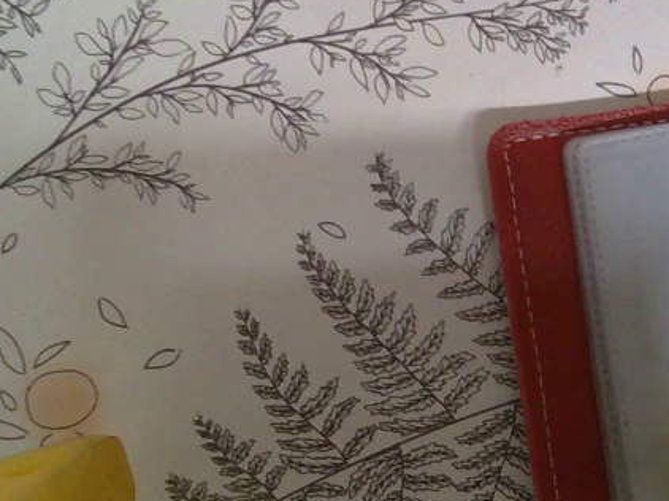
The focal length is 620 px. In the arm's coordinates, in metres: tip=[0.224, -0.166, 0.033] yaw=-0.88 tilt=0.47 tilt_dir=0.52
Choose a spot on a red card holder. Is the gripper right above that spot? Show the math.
Red card holder: pixel (525, 149)
Going straight down, the gripper lands at: (424, 419)
Gap right in the picture ≈ 0.017 m
Gap up in the picture ≈ 0.049 m
Picture right, in the arm's axes = (cos(yaw), sin(yaw)) = (cos(-0.88), sin(-0.88)) = (0.637, -0.771)
Picture up, in the arm's axes = (-sin(yaw), cos(yaw)) = (0.771, 0.637)
Move = gap right × picture right + gap up × picture up = 0.017 × (0.637, -0.771) + 0.049 × (0.771, 0.637) = (0.049, 0.018) m
New position = tip + move = (0.224, -0.166) + (0.049, 0.018) = (0.273, -0.148) m
Distance to move = √(0.049² + 0.018²) = 0.052 m
Lined up (within 0.02 m)? 0.052 ≥ 0.02, so no
